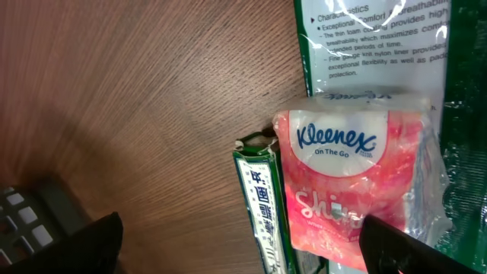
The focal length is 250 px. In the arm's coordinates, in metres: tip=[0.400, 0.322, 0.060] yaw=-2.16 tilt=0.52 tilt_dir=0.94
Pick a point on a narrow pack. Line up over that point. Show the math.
Narrow pack: at (262, 205)
Where the gripper would land: (278, 180)
Offset right in the image ~ -0.009 m
Offset up in the image ~ -0.021 m
Image right, in the arm's axes = (cos(yaw), sin(yaw)) = (cos(-2.16), sin(-2.16)) = (-0.556, -0.831)
Image up, in the arm's axes = (-sin(yaw), cos(yaw)) = (0.831, -0.556)
Move = offset right * image right + offset up * image up = -0.009 * (-0.556, -0.831) + (-0.021) * (0.831, -0.556) = (-0.012, 0.019) m
Goal = tip + move = (0.400, 0.322) + (-0.012, 0.019) = (0.388, 0.341) m
Length of the move = sqrt((-0.012)**2 + 0.019**2) = 0.022 m
Lined up before the move (within 0.02 m)? 0.022 >= 0.02, so no
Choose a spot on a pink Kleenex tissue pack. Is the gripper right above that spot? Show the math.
Pink Kleenex tissue pack: at (350, 183)
Where the gripper would land: (278, 180)
Offset right in the image ~ 0.033 m
Offset up in the image ~ 0.017 m
Image right, in the arm's axes = (cos(yaw), sin(yaw)) = (cos(-2.16), sin(-2.16)) = (-0.556, -0.831)
Image up, in the arm's axes = (-sin(yaw), cos(yaw)) = (0.831, -0.556)
Move = offset right * image right + offset up * image up = 0.033 * (-0.556, -0.831) + 0.017 * (0.831, -0.556) = (-0.004, -0.037) m
Goal = tip + move = (0.400, 0.322) + (-0.004, -0.037) = (0.396, 0.285) m
Length of the move = sqrt((-0.004)**2 + (-0.037)**2) = 0.037 m
Lined up (within 0.02 m)? 0.037 >= 0.02, so no
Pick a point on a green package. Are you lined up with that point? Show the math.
Green package: at (381, 46)
Where the gripper would land: (278, 180)
Offset right in the image ~ 0.033 m
Offset up in the image ~ 0.064 m
Image right, in the arm's axes = (cos(yaw), sin(yaw)) = (cos(-2.16), sin(-2.16)) = (-0.556, -0.831)
Image up, in the arm's axes = (-sin(yaw), cos(yaw)) = (0.831, -0.556)
Move = offset right * image right + offset up * image up = 0.033 * (-0.556, -0.831) + 0.064 * (0.831, -0.556) = (0.035, -0.063) m
Goal = tip + move = (0.400, 0.322) + (0.035, -0.063) = (0.435, 0.259) m
Length of the move = sqrt(0.035**2 + (-0.063)**2) = 0.072 m
Lined up (within 0.02 m)? 0.072 >= 0.02, so no
